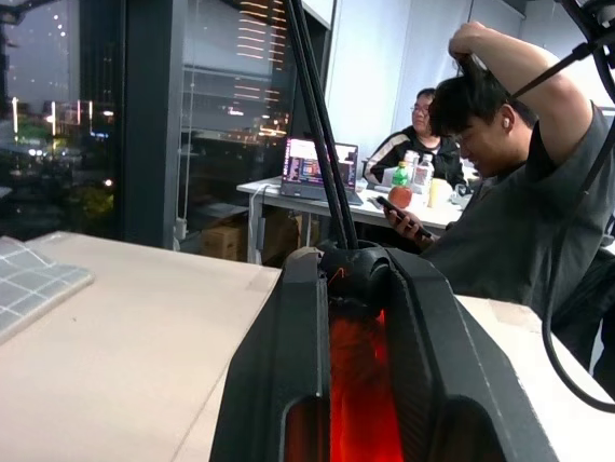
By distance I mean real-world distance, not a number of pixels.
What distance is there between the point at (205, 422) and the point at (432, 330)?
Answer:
31.3 cm.
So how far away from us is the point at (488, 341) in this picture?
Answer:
6.8 cm.
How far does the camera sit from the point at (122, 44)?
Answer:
102.5 cm.
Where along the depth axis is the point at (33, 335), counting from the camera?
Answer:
42.3 cm.
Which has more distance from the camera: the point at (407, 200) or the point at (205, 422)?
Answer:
The point at (407, 200).
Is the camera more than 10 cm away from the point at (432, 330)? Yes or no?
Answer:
No.
